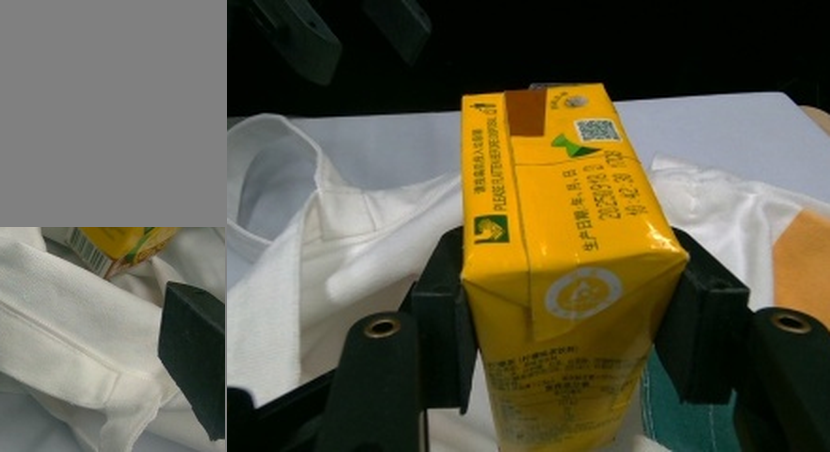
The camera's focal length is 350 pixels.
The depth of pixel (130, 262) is 244 mm.
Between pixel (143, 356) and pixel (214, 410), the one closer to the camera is pixel (214, 410).
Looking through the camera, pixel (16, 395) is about 216 mm away.
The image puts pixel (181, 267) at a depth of 298 mm.
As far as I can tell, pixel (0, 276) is 168 mm from the camera.
